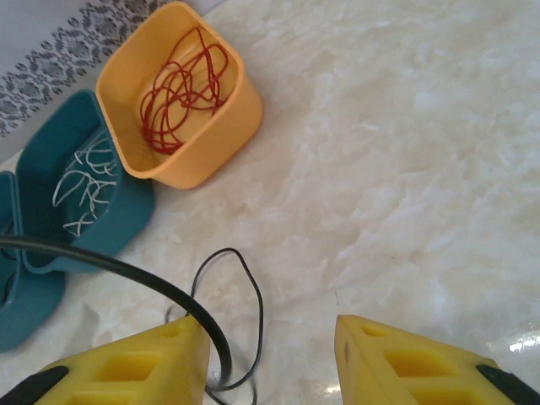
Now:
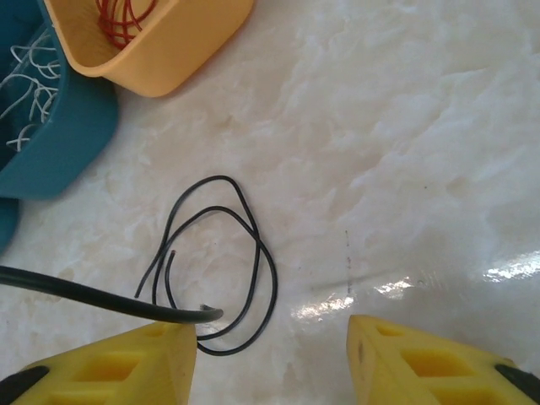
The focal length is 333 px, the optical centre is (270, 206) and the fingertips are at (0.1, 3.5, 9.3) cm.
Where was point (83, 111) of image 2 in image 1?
[130, 202]
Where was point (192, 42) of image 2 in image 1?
[217, 150]
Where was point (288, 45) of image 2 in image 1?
[288, 151]
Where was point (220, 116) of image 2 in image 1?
[236, 203]
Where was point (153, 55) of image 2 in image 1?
[189, 161]
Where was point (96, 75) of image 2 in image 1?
[146, 177]
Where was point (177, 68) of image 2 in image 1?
[205, 167]
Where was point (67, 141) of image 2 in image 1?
[116, 225]
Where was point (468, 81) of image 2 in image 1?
[417, 179]
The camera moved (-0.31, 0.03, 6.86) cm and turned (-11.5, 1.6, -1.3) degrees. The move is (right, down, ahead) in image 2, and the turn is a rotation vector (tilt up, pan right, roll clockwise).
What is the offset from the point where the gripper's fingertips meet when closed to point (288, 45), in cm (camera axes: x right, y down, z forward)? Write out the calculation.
Match in image 1: (288, 151)
Lens distortion: small
With the camera's turn undone = (288, 151) rotated by (11.5, -1.6, 1.3) degrees = (281, 79)
Shift in y = 79 - 45 = 34 px
Pixels from centre = 79 - 206 = -127 px
Depth = (focal length * move down - pixels from centre * move ahead) / shift = (333 * 0.03 - (-127) * 6.86) / 34 = (9.99 - (-871.22)) / 34 = 881.21 / 34 = 25.9 cm
Right of the camera = (x - centre x) * depth / focal length = (288 - 270) * 25.9 / 333 = 1.4 cm
Down from the camera = (y - centre y) * depth / focal length = (45 - 206) * 25.9 / 333 = -12.5 cm
Offset = (right, down, depth) - fingertips = (1.4, -12.5, 25.9) - (0.1, 3.5, 9.3) = (1.3, -16.0, 16.6) cm
Between the fingers? no
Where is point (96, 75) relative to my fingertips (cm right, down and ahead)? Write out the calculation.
Match in image 1: (146, 177)
Lens distortion: small
With the camera's turn undone = (146, 177) rotated by (11.5, -1.6, 1.3) degrees = (132, 104)
Shift in x = 132 - 96 = 36 px
Pixels from centre = 132 - 270 = -138 px
Depth = (focal length * move right - pixels from centre * move ahead) / shift = (333 * (-0.31) - (-138) * 6.86) / 36 = (-103.23 - (-946.68)) / 36 = 843.45 / 36 = 23.4 cm
Right of the camera ~ -12.4 cm
Down from the camera ~ -9.3 cm
Offset = (right, down, depth) - fingertips = (-12.4, -9.3, 23.4) - (0.1, 3.5, 9.3) = (-12.5, -12.8, 14.1) cm
Between the fingers? no
